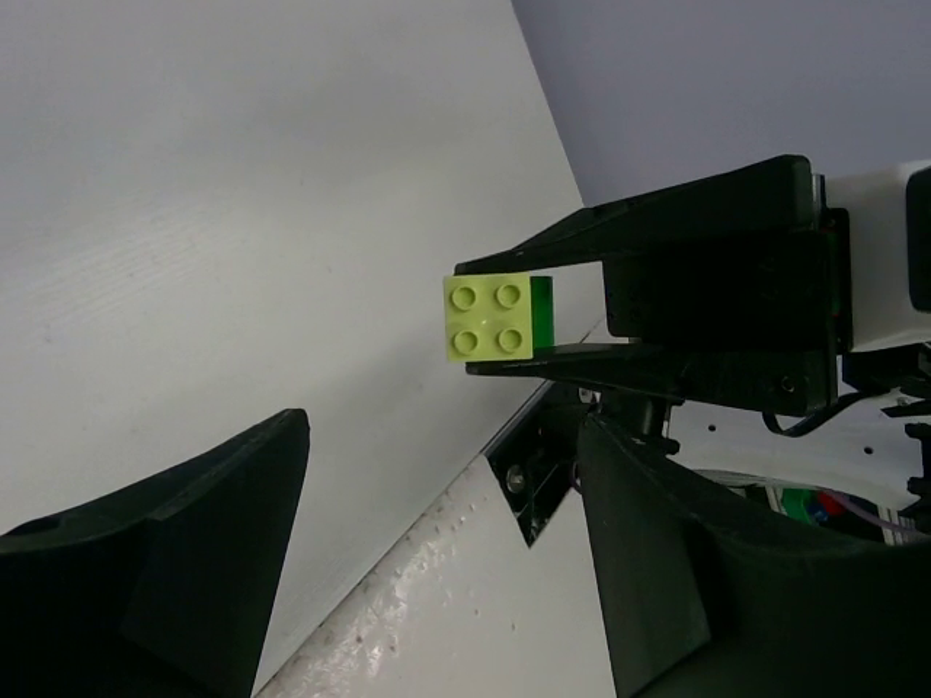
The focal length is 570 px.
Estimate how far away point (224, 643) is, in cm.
9.8
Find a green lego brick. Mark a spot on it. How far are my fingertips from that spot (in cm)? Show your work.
Where the fingertips would meet: pixel (438, 422), depth ≈ 14.9 cm
Green lego brick: pixel (489, 316), depth ≈ 20.1 cm
Forward = object depth - fingertip depth = 20.1 - 14.9 = 5.2 cm
Right of the fingertips ≈ 1.6 cm
Down from the fingertips ≈ -3.2 cm
Distance = sqrt(forward^2 + right^2 + down^2) = sqrt(5.2^2 + 1.6^2 + (-3.2)^2) = 6.3 cm
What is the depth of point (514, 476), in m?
0.58
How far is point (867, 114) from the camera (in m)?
0.56
